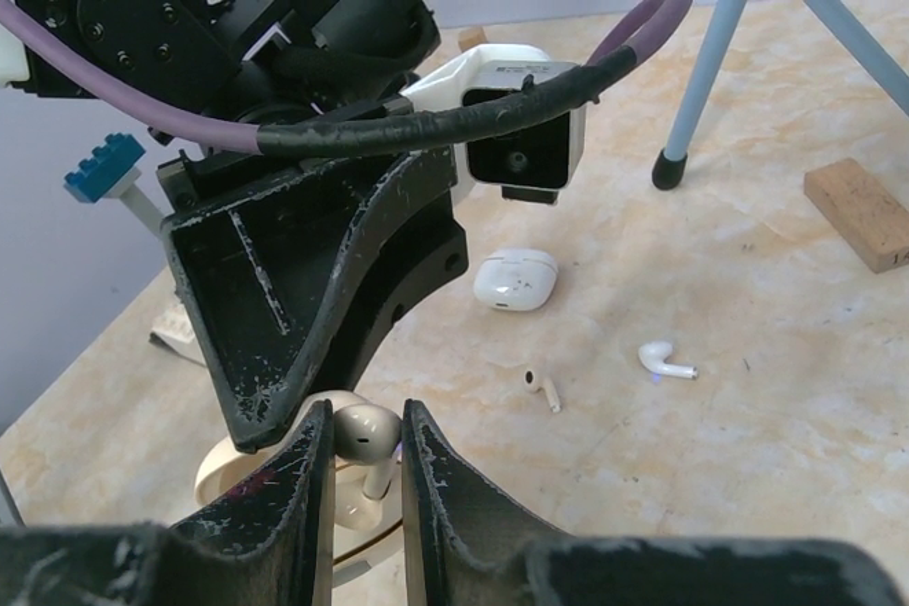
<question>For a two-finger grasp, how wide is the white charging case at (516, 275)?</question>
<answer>0.053 m</answer>
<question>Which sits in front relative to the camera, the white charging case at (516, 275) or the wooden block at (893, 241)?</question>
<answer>The wooden block</answer>
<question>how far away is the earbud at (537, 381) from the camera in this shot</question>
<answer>0.347 m</answer>
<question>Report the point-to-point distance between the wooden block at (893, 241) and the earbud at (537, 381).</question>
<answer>0.191 m</answer>
